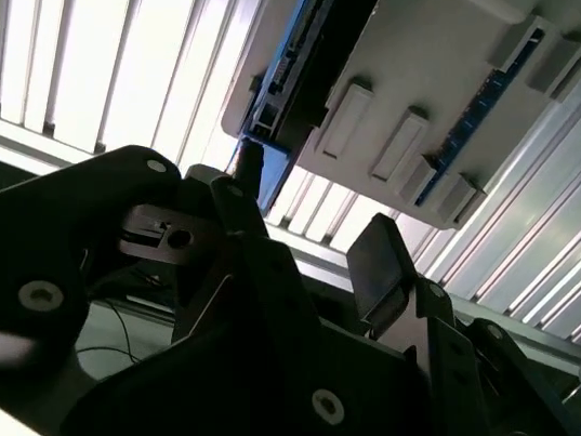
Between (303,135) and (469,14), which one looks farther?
(469,14)

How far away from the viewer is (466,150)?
324mm

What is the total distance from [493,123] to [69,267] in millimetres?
315

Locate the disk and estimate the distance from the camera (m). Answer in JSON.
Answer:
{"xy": [301, 61], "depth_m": 0.154}

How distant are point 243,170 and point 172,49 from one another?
0.20 m

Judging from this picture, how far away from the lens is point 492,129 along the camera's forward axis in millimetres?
315

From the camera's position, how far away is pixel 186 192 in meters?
0.11

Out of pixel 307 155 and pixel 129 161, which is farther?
pixel 307 155

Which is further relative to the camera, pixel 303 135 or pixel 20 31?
pixel 20 31

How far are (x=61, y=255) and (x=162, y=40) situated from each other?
261mm

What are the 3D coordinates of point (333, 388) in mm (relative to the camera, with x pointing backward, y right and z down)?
(-66, 7, 27)

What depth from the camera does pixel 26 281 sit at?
0.209 ft

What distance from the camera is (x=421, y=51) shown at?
0.948 feet

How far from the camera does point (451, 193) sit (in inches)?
13.18

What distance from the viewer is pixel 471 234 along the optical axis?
0.37m

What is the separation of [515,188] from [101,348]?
1378mm

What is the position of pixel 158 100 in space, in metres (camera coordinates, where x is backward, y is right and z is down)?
(-0.313, -0.097, -0.086)

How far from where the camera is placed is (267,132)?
16.7cm
